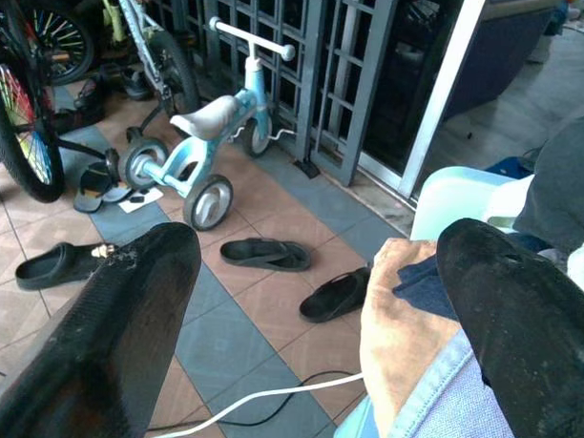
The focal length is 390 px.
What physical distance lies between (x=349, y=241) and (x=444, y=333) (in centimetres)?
94.7

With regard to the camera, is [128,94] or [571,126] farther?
[128,94]

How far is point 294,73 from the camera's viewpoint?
124.6 cm

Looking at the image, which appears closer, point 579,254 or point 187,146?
point 579,254

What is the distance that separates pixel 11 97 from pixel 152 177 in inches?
16.75

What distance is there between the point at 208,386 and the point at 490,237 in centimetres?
89.0

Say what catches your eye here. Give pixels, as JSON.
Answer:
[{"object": "floor tiles", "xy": [267, 198]}]

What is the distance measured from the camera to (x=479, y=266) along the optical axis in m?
0.081

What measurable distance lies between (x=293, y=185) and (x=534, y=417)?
4.124 ft

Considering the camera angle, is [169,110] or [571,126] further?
[169,110]

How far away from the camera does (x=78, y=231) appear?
112.2 centimetres

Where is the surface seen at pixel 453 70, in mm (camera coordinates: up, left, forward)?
(397, -430, 1022)

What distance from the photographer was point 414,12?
3.457ft

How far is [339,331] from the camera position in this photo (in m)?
0.967

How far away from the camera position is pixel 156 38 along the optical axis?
1267 millimetres

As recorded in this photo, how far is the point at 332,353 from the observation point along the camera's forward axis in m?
0.928

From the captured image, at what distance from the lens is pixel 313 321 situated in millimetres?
974

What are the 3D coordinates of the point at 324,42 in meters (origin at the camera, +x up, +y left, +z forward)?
(0.515, -0.095, 1.124)
